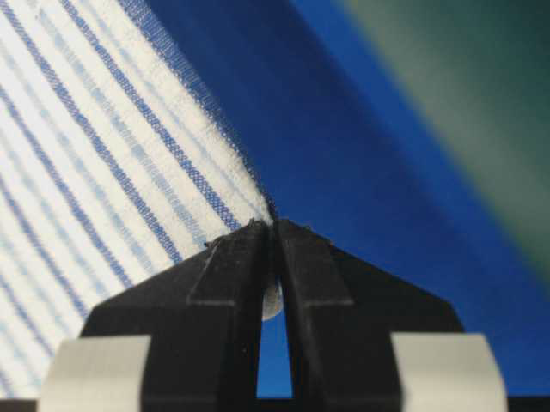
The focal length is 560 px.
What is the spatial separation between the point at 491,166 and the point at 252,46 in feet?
0.47

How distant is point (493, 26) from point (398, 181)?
0.10 m

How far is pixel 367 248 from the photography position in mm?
278

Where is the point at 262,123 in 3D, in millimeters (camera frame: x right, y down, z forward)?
(-5, -48, 293)

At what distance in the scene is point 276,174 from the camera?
0.28m

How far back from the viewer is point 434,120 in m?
0.30

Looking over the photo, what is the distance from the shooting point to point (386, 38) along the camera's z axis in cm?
30.7

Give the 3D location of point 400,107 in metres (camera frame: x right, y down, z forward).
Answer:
(0.069, -0.057, 0.299)

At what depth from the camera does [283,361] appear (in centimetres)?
25.6

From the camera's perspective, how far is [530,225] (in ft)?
0.94

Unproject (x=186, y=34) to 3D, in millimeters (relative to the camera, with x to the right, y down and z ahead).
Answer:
(-46, -97, 303)

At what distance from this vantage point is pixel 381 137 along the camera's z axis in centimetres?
29.5

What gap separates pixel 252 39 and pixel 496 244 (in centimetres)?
16.8

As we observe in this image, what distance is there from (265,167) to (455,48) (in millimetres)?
124

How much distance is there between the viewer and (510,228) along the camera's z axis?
0.29m

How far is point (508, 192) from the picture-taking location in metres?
0.29

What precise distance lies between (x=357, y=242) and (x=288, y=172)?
0.05 metres

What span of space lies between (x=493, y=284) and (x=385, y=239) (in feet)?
0.19
